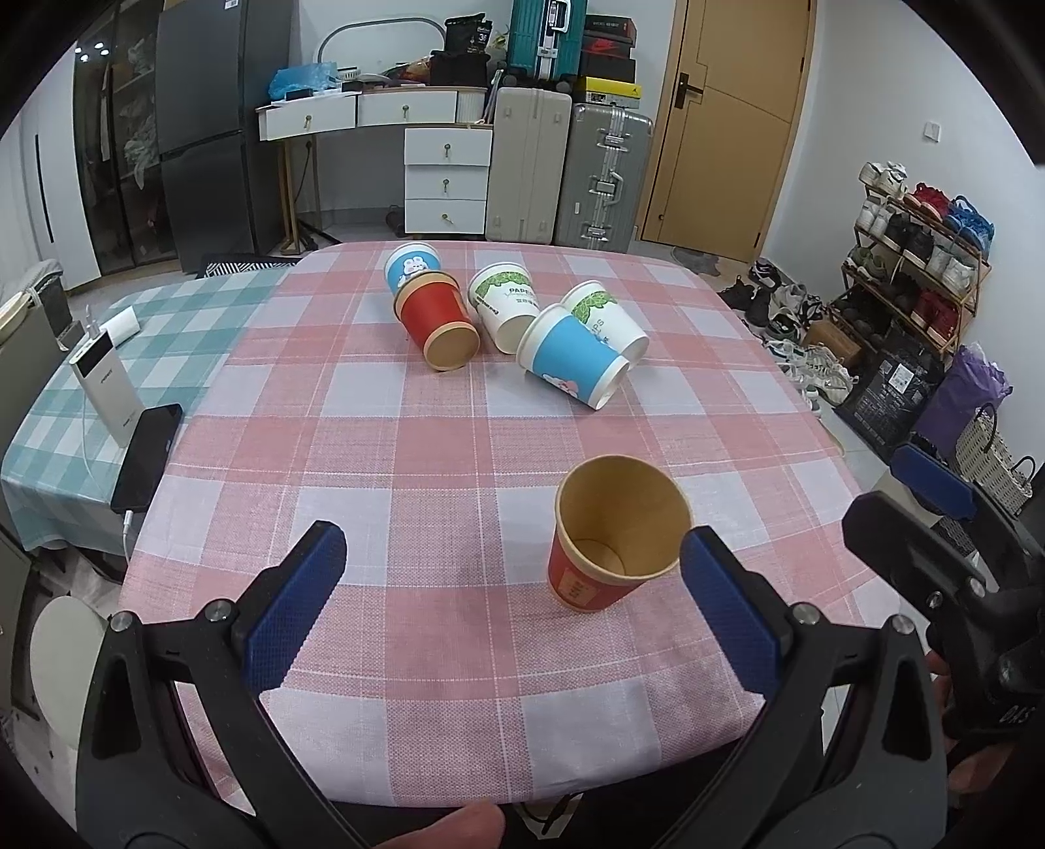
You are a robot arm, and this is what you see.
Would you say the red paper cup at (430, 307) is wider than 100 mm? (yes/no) No
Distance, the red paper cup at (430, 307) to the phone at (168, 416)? Around 389 mm
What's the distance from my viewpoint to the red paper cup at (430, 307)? Around 359 mm
